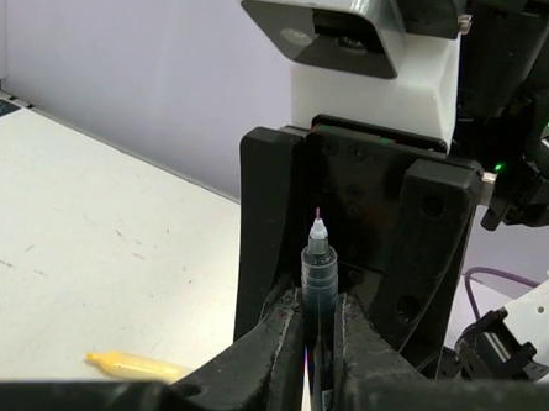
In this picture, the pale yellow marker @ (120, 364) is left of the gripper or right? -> Left.
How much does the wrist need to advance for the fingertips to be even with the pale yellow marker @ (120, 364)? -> ~11.7 centimeters.
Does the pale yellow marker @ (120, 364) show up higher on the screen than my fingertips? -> No.
